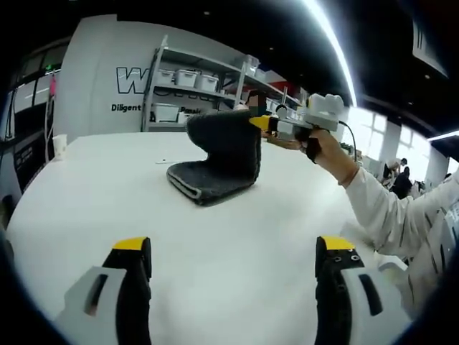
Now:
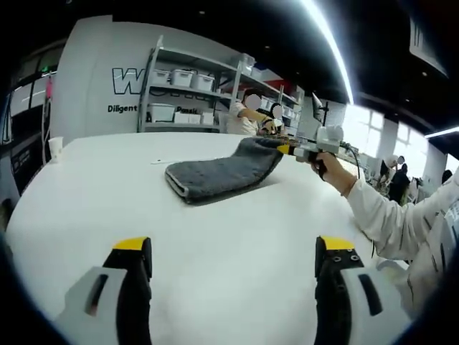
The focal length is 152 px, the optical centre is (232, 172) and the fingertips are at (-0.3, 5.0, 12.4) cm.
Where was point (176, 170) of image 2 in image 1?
[180, 171]
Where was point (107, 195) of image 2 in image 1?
[111, 195]
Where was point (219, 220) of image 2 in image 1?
[223, 220]
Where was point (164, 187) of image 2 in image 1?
[168, 187]
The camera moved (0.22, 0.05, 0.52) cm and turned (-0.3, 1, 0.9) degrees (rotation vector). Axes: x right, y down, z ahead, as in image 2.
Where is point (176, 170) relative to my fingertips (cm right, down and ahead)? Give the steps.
Same point in image 1: (180, 171)
Lens distortion: small
Corrected for the turn = (180, 171) rotated by (0.3, -1, -0.9) degrees = (177, 171)
Shift in x = 177 − 176 = 1 px, too small to triangulate
Depth ≈ 34.7 cm
Right of the camera ≈ -13.4 cm
Down from the camera ≈ -0.5 cm
From the fingertips = (right, down, depth) − fingertips = (-13.4, -0.5, 34.7) − (-0.3, 5.0, 12.4) = (-13.1, -5.5, 22.3) cm
Between the fingers? no
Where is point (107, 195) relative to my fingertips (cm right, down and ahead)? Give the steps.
Same point in image 1: (111, 195)
Lens distortion: too large to triangulate
Depth ≈ 22.4 cm
Right of the camera ≈ -25.2 cm
Down from the camera ≈ 4.6 cm
From the fingertips = (right, down, depth) − fingertips = (-25.2, 4.6, 22.4) − (-0.3, 5.0, 12.4) = (-24.9, -0.4, 10.0) cm
Between the fingers? no
